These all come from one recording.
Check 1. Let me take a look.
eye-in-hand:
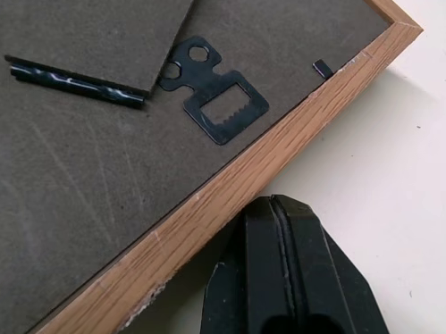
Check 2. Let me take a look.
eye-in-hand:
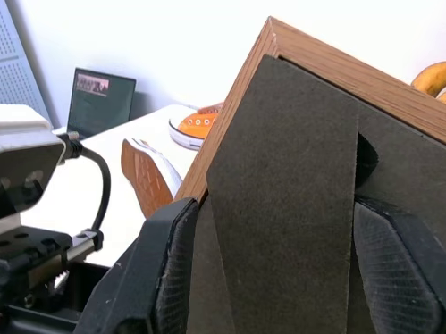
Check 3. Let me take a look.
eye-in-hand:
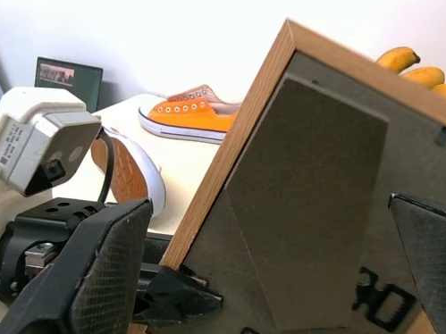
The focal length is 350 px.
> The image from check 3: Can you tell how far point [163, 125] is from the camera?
Roughly 27.8 inches from the viewpoint.
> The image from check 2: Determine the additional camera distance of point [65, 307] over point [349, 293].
Roughly 2.2 inches.
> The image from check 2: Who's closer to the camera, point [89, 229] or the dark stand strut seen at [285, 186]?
The dark stand strut seen at [285, 186] is nearer.
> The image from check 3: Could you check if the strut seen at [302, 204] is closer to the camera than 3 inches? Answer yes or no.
no
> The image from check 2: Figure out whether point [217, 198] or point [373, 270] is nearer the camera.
point [373, 270]
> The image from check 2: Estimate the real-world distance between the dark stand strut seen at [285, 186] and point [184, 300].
roughly 1.8 inches
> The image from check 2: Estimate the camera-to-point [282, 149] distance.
Around 4.2 inches.
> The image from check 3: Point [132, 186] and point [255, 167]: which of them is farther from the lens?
Looks like point [132, 186].
